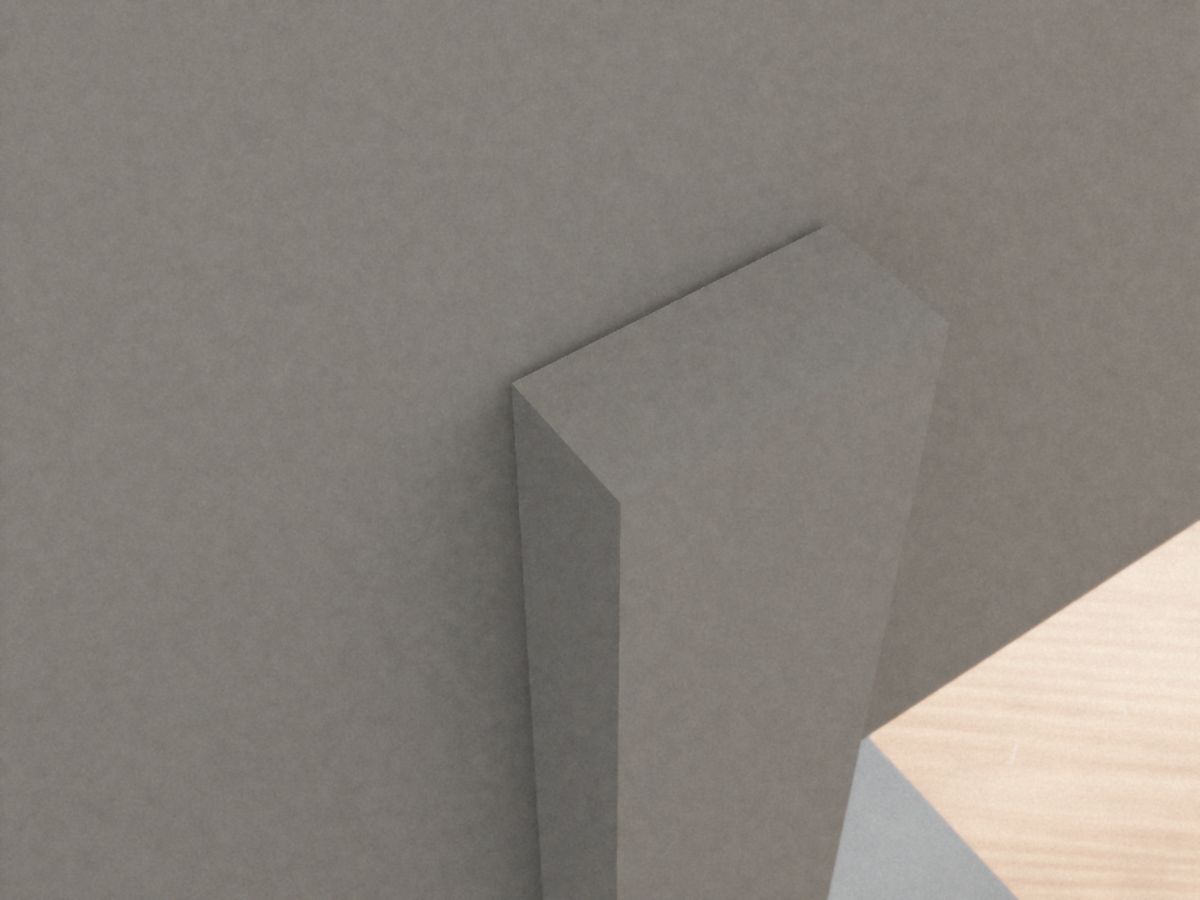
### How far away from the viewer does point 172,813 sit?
25.0cm

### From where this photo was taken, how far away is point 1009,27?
24.8cm

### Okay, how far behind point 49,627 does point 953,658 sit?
18.7cm

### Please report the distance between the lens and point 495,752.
29.6cm

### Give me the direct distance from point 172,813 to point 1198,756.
35.7cm

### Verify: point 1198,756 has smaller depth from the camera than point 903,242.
no

